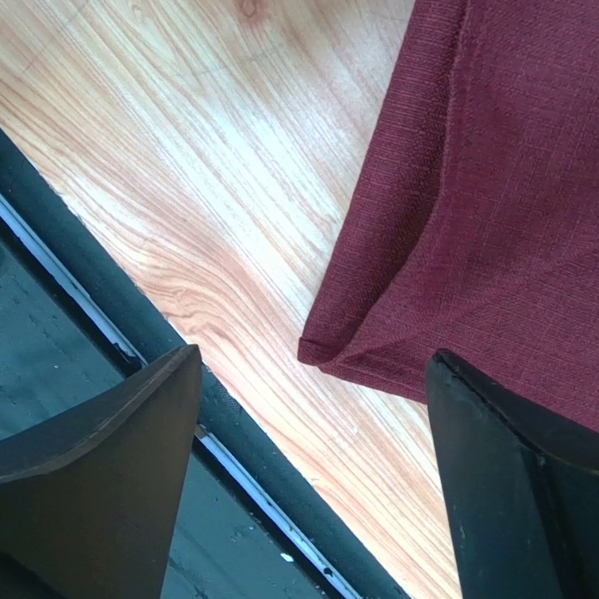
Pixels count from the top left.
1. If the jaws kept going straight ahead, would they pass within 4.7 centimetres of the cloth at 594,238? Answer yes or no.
No
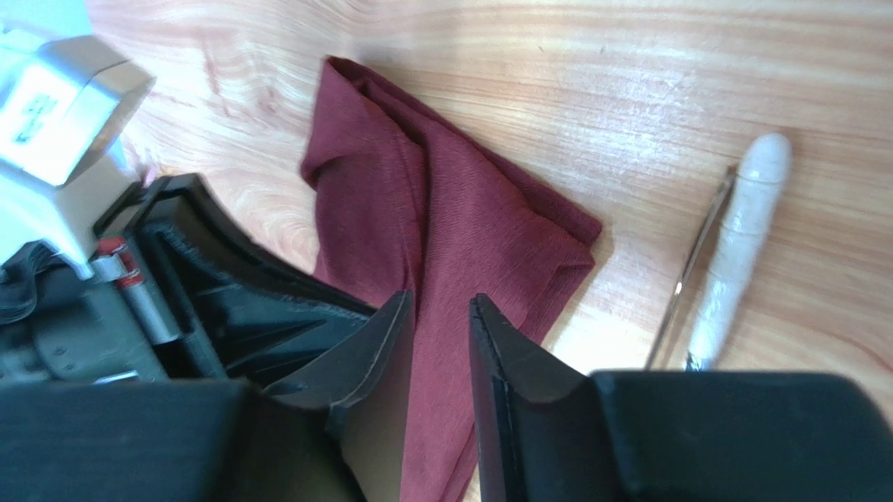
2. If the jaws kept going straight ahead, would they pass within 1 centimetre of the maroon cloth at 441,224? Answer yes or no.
No
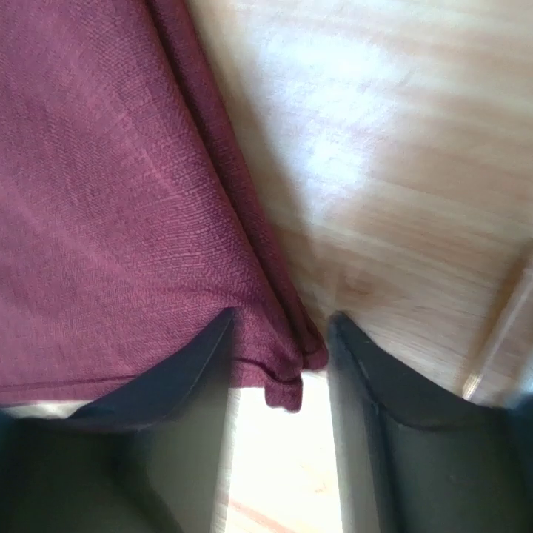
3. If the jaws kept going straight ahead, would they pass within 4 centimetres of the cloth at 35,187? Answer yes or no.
No
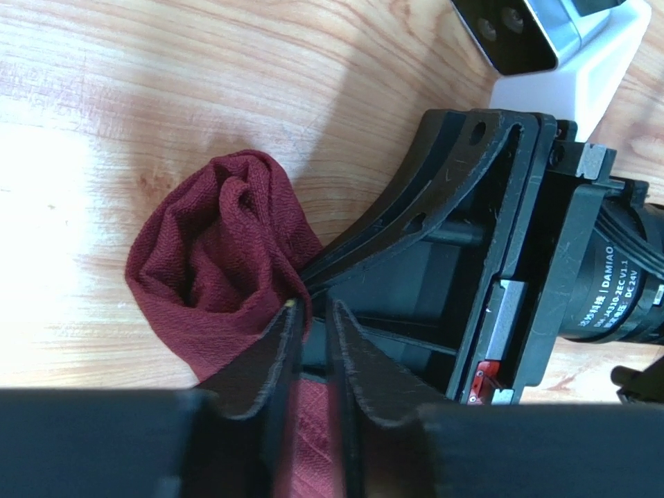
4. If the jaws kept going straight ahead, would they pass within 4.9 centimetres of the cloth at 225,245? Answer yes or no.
Yes
